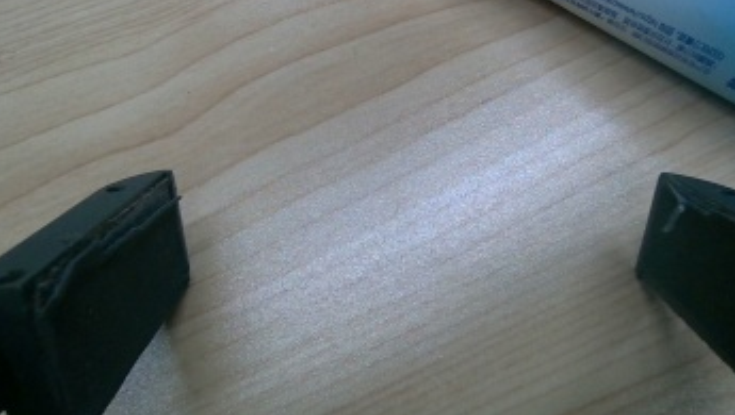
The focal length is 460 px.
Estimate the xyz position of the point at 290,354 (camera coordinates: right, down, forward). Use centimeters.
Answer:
(-1.5, 2.9, 9.4)

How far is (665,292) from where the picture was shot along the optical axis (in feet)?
0.258

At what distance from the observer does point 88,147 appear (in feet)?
0.364

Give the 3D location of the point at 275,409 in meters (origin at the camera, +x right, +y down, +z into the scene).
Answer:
(-0.018, 0.039, 0.090)

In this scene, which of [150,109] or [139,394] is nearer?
[139,394]

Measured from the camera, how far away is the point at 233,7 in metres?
0.125

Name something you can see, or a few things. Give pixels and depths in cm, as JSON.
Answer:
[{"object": "toothpaste tube", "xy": [678, 13], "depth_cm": 9.9}]

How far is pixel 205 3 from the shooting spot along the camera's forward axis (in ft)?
0.412

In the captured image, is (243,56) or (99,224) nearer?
(99,224)

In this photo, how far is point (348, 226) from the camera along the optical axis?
103 mm

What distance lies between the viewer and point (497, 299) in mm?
97

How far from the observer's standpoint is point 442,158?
0.109 m

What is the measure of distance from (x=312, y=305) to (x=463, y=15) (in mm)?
86

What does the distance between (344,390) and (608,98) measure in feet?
0.308

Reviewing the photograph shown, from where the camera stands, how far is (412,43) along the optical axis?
4.73 inches

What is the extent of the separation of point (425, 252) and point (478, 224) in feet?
0.045

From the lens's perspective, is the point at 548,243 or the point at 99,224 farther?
the point at 548,243
